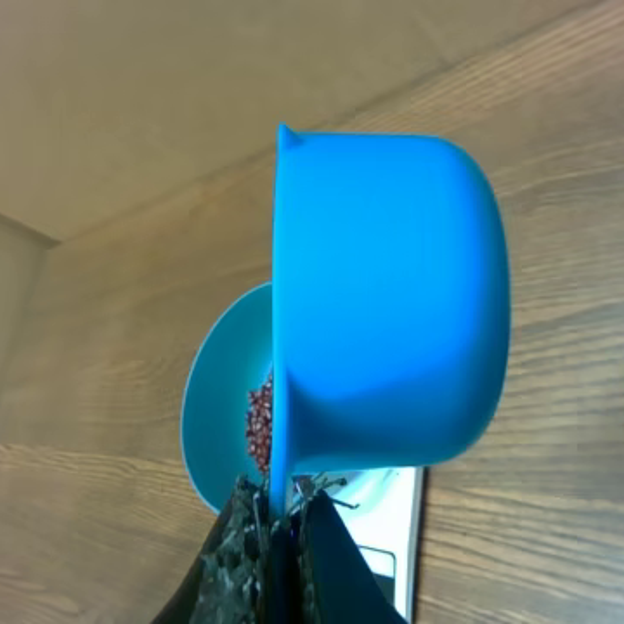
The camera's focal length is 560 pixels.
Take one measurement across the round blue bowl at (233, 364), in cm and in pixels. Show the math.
Actual size ≈ 15.3 cm
Edges: (215, 510), (234, 303)
Apparent size = √((234 - 215)² + (510 - 303)²) = 208 px
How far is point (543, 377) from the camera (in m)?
0.364
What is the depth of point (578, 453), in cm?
33.3
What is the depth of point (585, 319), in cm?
35.8
